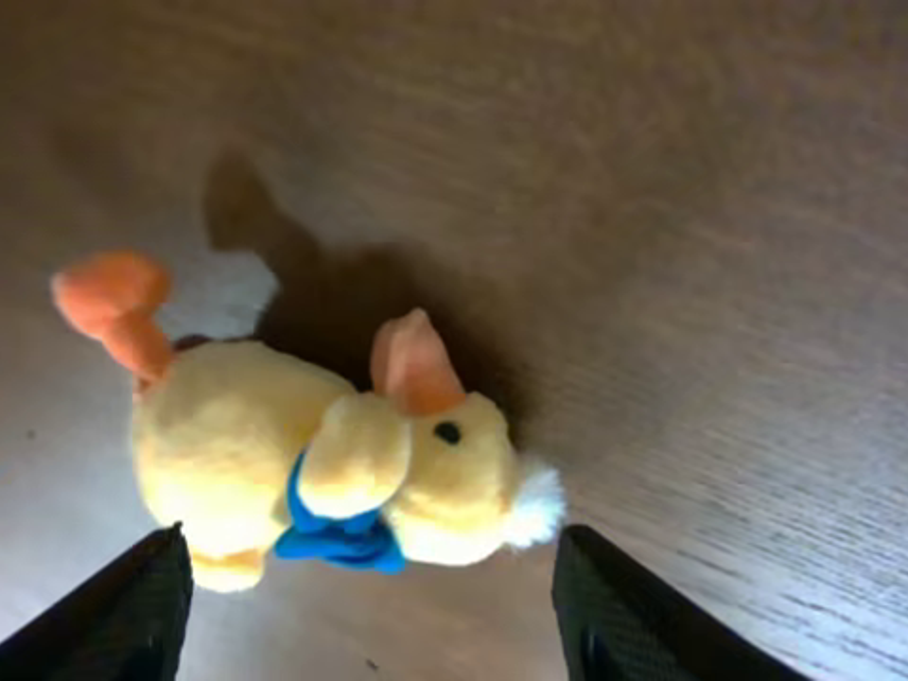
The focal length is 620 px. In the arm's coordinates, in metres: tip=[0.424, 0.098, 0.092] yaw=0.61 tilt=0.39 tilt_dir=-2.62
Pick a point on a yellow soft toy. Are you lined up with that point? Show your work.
Yellow soft toy: at (456, 500)
Going straight down, the gripper lands at: (503, 327)
Gap right in the picture: about 0.000 m
Gap up in the picture: about -0.032 m
Picture right, in the arm's axes = (cos(yaw), sin(yaw)) = (cos(0.61), sin(0.61)) = (0.820, 0.573)
Picture up, in the arm's axes = (-sin(yaw), cos(yaw)) = (-0.573, 0.820)
Move = gap right * picture right + gap up * picture up = 0.000 * (0.820, 0.573) + (-0.032) * (-0.573, 0.820) = (0.018, -0.026) m
New position = tip + move = (0.424, 0.098) + (0.018, -0.026) = (0.442, 0.072) m
Length of the move = sqrt(0.018^2 + (-0.026)^2) = 0.032 m
Lined up (within 0.02 m)? 0.032 >= 0.02, so no
